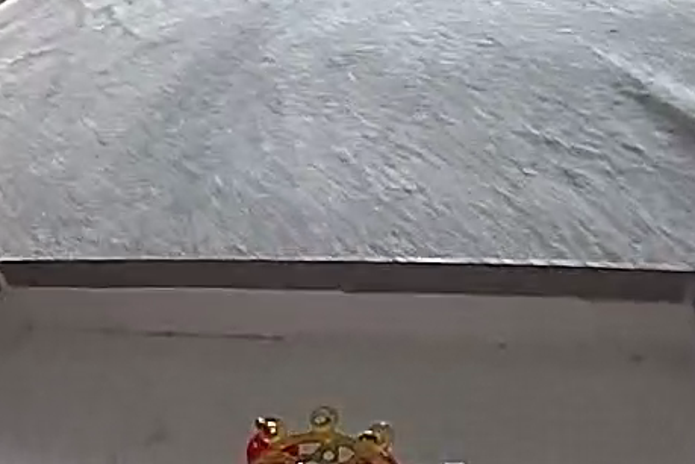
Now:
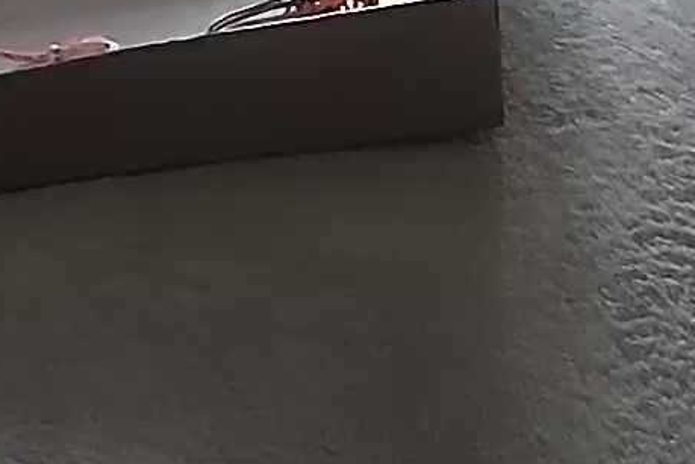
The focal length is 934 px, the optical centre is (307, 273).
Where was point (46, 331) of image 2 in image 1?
out of view
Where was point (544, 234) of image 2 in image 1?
out of view
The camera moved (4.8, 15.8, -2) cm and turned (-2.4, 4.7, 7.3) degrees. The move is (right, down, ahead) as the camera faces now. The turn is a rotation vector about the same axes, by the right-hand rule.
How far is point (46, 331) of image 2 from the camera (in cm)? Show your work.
Same point in image 1: out of view, so can't triangulate
Depth ≈ 19.8 cm
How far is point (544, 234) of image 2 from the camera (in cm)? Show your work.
Same point in image 1: out of view, so can't triangulate
Depth ≈ 18.4 cm
